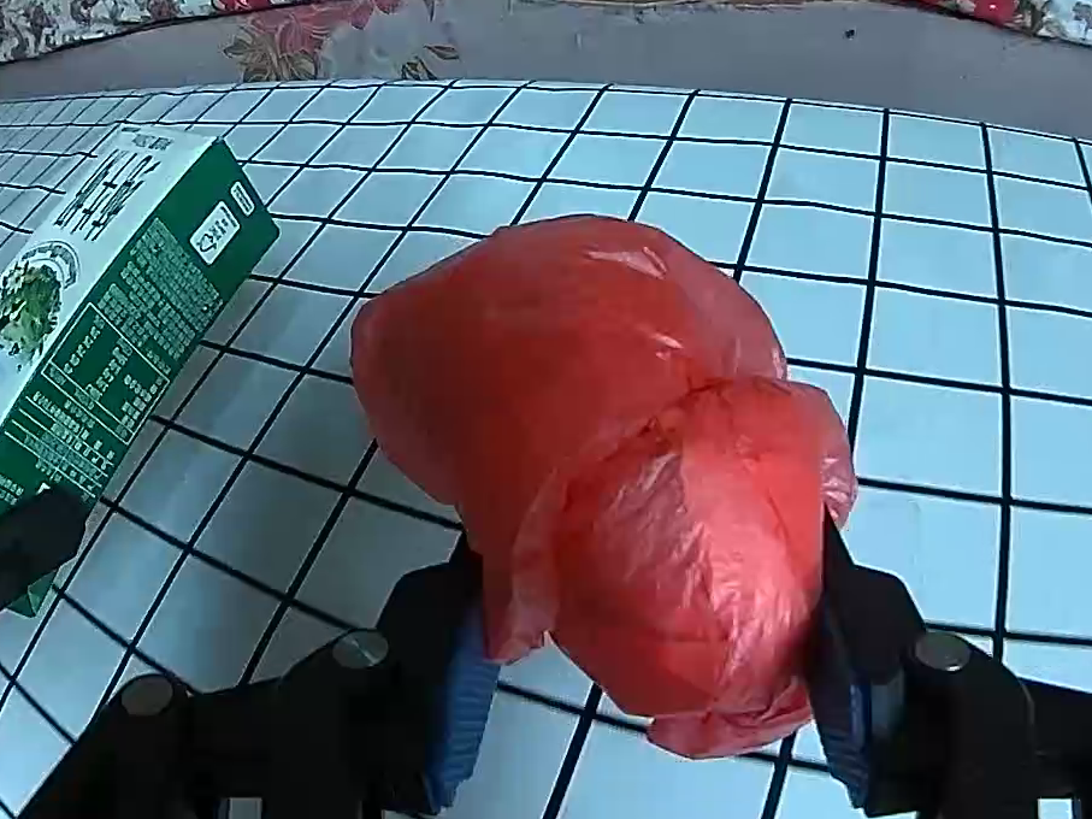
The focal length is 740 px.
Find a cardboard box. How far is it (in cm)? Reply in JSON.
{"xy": [65, 357], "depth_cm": 13.0}
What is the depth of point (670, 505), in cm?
9.7
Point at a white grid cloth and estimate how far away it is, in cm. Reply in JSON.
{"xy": [1042, 335], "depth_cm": 21.3}
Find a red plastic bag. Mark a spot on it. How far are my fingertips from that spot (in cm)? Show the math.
Where the fingertips would meet: pixel (650, 524), depth ~ 12.9 cm
Red plastic bag: pixel (573, 384), depth ~ 10.5 cm
Forward = object depth - fingertip depth = 10.5 - 12.9 = -2.4 cm
Right of the fingertips ~ -1.1 cm
Down from the fingertips ~ -2.7 cm
Distance = sqrt(forward**2 + right**2 + down**2) = sqrt((-2.4)**2 + (-1.1)**2 + (-2.7)**2) = 3.8 cm
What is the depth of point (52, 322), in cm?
12.9
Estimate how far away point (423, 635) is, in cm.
8.1
